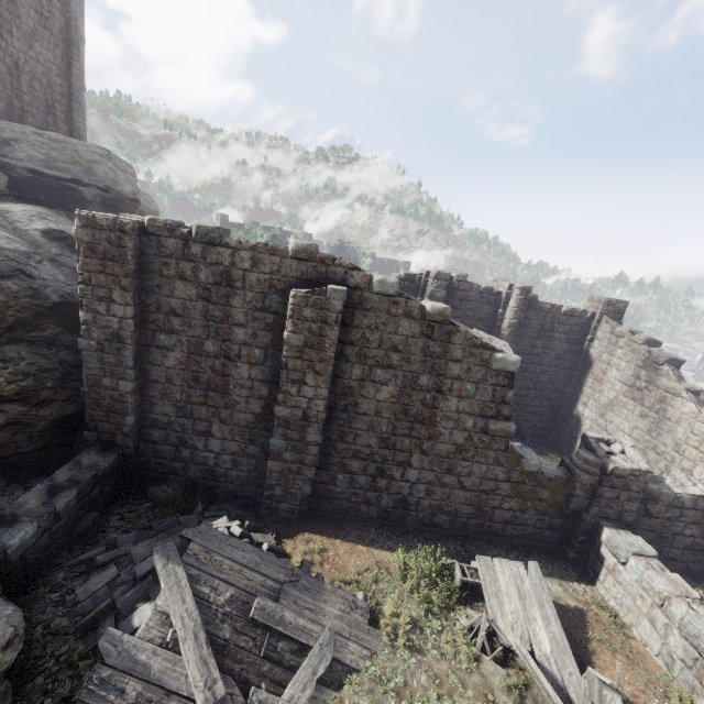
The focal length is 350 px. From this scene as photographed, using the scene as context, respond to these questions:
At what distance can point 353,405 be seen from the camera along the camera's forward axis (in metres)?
9.62

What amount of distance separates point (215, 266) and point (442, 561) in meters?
9.35

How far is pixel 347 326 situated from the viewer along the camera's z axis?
9023mm

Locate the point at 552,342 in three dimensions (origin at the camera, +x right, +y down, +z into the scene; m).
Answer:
(10.72, -0.50, 18.80)

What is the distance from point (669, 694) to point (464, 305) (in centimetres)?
1459

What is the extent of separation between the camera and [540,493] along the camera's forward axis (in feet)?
34.1

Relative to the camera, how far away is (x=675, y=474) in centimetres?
1303

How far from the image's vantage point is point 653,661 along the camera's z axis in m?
7.93

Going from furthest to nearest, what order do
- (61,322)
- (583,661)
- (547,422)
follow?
1. (547,422)
2. (61,322)
3. (583,661)

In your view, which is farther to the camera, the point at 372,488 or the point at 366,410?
the point at 372,488

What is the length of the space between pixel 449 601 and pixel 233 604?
5.12 metres

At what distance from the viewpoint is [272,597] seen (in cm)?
675

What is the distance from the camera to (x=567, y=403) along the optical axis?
1941cm

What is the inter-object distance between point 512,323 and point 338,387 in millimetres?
12259

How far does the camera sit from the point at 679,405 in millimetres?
13359

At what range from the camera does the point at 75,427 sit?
10.3 meters

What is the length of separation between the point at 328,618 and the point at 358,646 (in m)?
0.76

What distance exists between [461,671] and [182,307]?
394 inches

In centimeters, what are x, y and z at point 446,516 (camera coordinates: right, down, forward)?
(284, 496, 1062)

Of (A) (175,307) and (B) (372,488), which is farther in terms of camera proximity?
(B) (372,488)

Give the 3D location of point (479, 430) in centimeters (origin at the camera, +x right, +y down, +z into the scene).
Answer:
(356, 220, 986)

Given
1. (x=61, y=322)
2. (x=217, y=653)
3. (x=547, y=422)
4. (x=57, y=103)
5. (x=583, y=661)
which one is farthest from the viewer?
(x=57, y=103)

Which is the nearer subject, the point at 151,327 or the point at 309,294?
the point at 309,294
